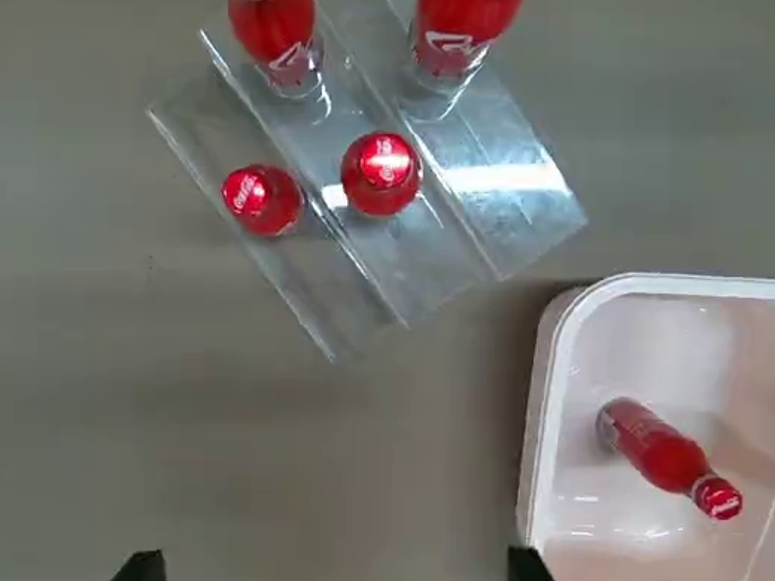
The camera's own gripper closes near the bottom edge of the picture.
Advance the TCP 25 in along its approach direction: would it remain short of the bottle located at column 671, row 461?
no
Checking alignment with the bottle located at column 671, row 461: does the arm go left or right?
right
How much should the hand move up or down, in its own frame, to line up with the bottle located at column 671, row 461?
down 2.9 in
